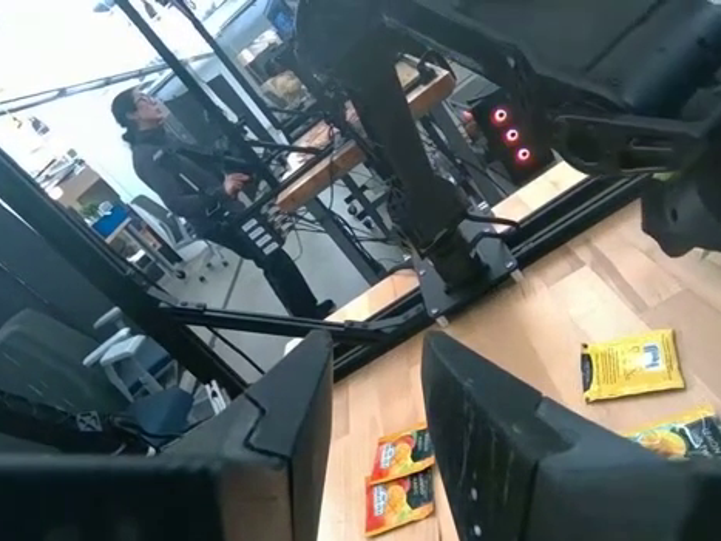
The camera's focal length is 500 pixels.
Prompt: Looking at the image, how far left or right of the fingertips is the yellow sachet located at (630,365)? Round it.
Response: right 24 centimetres

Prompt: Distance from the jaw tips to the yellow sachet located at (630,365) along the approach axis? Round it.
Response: 27 centimetres

